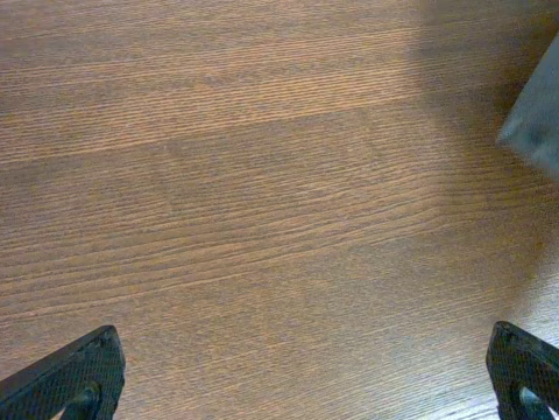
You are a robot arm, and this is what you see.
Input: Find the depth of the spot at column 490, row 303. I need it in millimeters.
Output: 277mm
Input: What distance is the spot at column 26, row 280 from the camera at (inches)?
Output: 10.1in
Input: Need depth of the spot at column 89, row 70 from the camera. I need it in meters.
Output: 0.281m
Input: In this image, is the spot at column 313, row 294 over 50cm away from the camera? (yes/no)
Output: No
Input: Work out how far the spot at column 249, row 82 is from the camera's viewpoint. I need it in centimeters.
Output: 28.9cm
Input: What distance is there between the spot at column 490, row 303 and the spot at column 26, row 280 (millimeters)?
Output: 328mm
